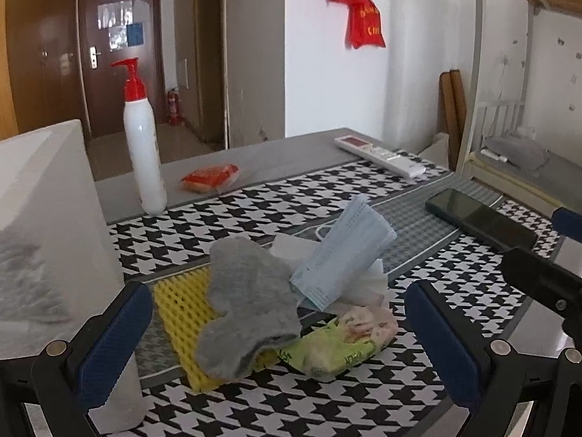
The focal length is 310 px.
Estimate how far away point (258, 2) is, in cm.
140.4
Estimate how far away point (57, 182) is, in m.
0.128
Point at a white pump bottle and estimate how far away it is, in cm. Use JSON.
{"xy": [144, 146], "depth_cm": 33.4}
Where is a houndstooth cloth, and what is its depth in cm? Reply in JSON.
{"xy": [275, 433], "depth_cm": 14.7}
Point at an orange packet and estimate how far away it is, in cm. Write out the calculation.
Location: (211, 177)
Endpoints: (181, 185), (236, 174)
Size in pixels = √((236 - 181)² + (185 - 174)²) = 56 px
True size ≈ 8.2 cm
Distance from the camera = focal length · true size / size in pixels = 310 · 8.2 / 56 = 45.4 cm
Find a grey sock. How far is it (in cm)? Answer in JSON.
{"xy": [248, 309], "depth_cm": 21.8}
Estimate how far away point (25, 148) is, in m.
0.186
